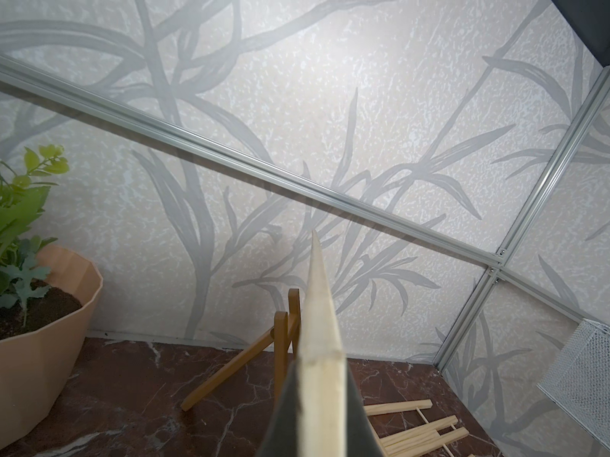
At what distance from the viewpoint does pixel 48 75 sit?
37.1 cm

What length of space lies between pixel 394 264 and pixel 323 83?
0.464 meters

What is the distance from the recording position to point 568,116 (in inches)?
26.17

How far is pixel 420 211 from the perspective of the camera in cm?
65.7

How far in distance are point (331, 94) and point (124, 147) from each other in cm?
37.5

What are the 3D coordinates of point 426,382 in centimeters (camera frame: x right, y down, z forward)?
(36.6, 43.2, 74.4)

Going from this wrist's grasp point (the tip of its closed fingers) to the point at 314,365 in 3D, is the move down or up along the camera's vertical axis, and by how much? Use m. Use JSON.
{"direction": "up", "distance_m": 0.019}

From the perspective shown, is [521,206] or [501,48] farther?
[521,206]

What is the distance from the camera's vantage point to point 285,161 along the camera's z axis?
1.723 ft

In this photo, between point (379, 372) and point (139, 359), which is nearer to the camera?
point (139, 359)

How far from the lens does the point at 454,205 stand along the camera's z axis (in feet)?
2.223

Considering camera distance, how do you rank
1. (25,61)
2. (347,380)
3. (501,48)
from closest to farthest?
(347,380)
(25,61)
(501,48)

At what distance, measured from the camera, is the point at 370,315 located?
0.739 m

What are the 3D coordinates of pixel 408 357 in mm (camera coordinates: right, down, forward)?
(355, 411, 851)

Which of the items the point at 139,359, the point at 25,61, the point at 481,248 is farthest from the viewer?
the point at 481,248

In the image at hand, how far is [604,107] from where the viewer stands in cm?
63.9

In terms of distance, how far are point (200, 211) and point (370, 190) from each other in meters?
0.371

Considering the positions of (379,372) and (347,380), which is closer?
(347,380)

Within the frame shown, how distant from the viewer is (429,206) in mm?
659

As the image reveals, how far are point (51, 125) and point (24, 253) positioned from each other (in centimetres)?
18.3

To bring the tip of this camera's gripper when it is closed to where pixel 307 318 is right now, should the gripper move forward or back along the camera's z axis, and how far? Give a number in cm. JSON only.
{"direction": "back", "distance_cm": 1.8}

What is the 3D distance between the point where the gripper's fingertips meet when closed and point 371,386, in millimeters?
666

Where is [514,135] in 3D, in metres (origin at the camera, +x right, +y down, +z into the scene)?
(0.563, -0.234, 0.646)

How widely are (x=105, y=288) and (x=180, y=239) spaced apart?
0.163m

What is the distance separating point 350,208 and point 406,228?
16.6 centimetres

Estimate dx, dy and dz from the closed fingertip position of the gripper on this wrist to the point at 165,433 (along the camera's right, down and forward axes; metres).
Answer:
(-0.217, 0.243, 0.313)

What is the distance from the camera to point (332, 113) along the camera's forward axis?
51.4cm
